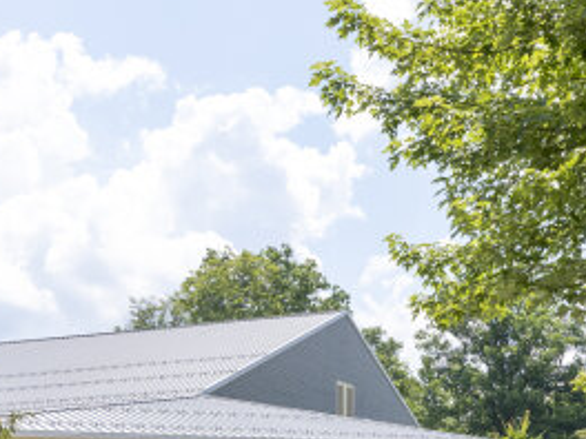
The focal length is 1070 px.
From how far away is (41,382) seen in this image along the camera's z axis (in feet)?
125

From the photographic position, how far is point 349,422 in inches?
1240

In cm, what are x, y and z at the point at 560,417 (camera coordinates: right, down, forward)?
(1717, 1273, 6654)

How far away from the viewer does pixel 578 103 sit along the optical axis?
6304mm

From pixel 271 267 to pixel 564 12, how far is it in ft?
201

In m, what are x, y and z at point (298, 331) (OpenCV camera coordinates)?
(0.23, 4.05, 38.34)

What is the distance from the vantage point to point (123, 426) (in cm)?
2552

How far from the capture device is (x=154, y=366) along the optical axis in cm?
3697

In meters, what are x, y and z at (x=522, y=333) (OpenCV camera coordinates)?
(15.83, 7.85, 71.97)

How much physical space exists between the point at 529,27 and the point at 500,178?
116 cm

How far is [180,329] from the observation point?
137 feet

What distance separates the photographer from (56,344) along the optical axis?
142ft

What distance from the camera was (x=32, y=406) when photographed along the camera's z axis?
32863mm

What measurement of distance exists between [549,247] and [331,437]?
19848mm

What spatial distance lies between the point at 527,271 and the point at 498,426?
67.5 m

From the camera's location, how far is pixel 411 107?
26.3ft

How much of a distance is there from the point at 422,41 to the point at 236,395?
85.4 ft
